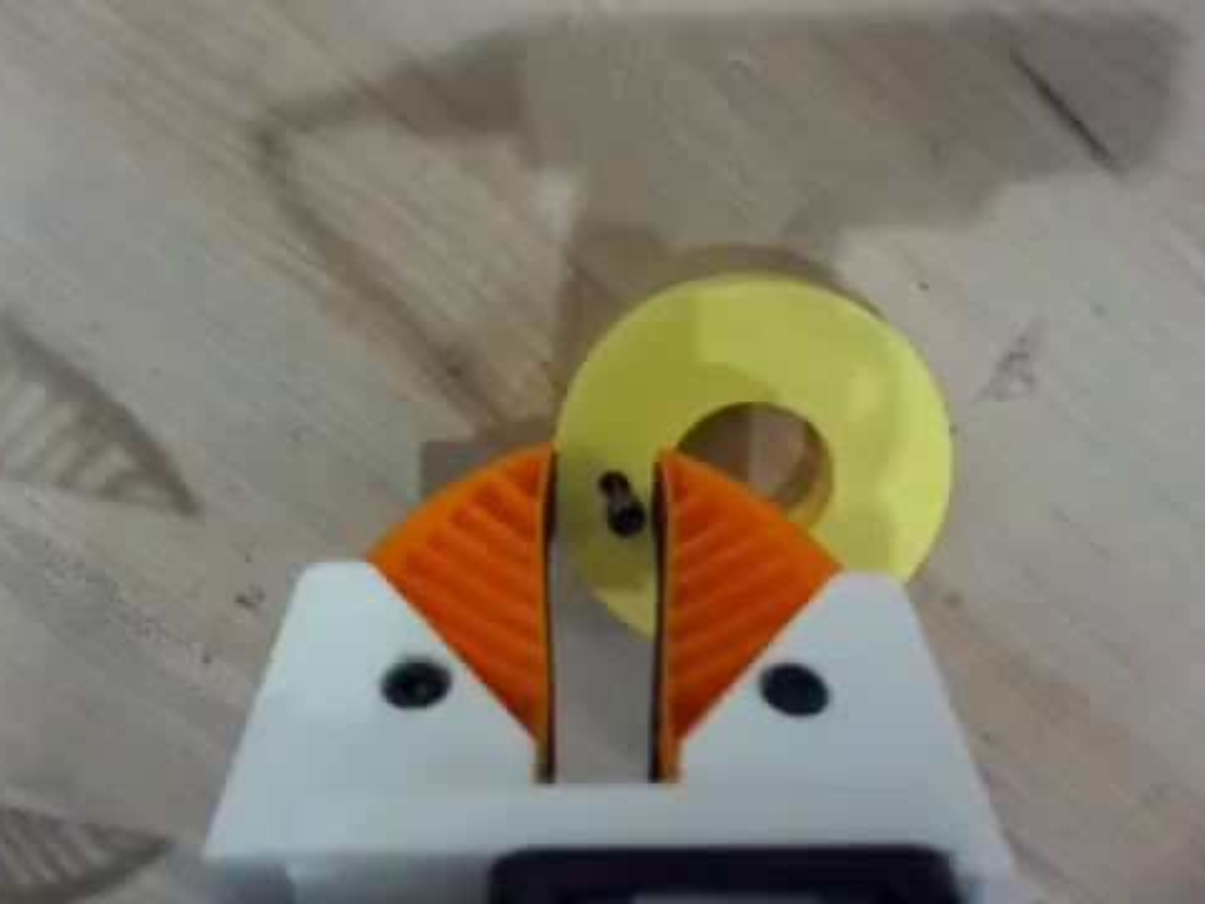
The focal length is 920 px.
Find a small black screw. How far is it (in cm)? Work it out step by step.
Pixel: (618, 498)
Edges: (616, 473), (629, 535)
Span in the image = sqrt((629 - 616)^2 + (535 - 473)^2) = 63 px
Actual span: about 1.3 cm
Depth = focal length * actual span / span in the image = 920 * 1.3 / 63 = 19.0 cm
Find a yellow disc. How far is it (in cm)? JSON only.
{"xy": [869, 415], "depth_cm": 19.3}
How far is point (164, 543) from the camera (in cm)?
22.9
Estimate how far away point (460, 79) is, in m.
0.197
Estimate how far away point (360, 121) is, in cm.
20.0
